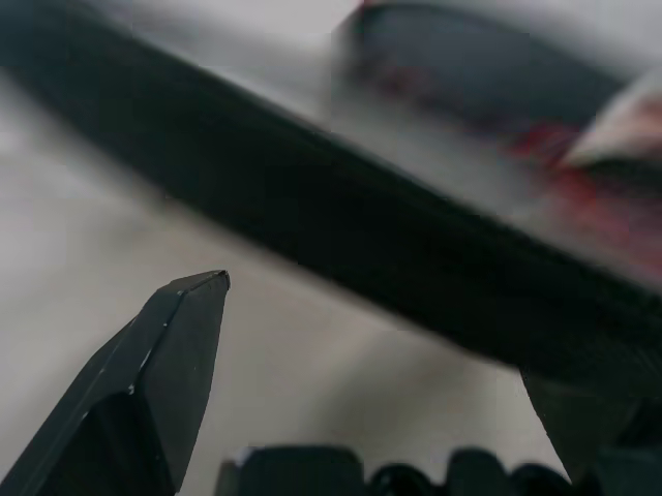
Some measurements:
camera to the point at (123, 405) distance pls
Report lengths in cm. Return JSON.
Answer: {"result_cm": 5.9}
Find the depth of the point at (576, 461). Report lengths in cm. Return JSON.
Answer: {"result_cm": 7.5}
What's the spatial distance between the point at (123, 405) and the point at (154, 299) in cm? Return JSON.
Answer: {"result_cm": 2.1}
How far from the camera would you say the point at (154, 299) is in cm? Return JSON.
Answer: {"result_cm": 7.5}
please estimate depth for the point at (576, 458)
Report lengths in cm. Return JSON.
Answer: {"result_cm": 7.5}
